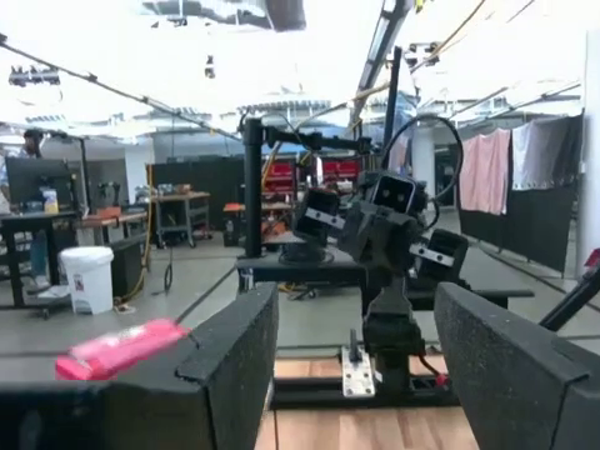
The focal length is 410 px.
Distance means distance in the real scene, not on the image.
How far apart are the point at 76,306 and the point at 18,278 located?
61.8 cm

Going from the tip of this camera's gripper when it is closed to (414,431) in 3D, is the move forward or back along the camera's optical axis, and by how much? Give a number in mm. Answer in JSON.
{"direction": "forward", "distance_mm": 457}

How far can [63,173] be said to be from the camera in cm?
406.5

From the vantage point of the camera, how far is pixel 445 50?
4893 mm

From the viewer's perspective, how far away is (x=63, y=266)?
160.62 inches

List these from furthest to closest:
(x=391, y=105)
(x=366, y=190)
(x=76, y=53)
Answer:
(x=76, y=53) → (x=391, y=105) → (x=366, y=190)

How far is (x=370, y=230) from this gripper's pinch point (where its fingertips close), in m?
0.283

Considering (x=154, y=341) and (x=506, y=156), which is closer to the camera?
(x=154, y=341)

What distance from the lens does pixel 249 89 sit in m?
5.179

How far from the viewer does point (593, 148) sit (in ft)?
12.168

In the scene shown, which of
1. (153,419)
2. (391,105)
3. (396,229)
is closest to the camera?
(153,419)

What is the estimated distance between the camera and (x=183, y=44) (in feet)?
15.105

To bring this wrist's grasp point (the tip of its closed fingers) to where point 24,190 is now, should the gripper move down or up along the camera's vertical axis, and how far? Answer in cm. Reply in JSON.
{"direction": "up", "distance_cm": 33.0}

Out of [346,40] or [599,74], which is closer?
[599,74]

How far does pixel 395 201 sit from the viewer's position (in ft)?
1.523

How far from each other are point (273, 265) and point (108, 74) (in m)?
4.544

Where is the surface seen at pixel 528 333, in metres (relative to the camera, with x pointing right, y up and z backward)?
(0.042, -0.020, -0.073)

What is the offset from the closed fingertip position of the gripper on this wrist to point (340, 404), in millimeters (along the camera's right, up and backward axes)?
(49, -265, -527)

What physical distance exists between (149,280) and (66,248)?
0.963m

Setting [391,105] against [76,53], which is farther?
[76,53]

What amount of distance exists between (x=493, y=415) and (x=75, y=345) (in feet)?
11.833

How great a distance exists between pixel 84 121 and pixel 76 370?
19.560 feet

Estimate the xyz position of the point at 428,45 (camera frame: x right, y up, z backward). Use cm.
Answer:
(156.3, 218.3, -484.8)

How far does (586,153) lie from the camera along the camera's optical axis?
147.97 inches

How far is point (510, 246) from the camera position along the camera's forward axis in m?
5.116

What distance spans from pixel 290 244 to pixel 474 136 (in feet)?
16.931

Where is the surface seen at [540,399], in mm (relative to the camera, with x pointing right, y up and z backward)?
(38, -28, -62)
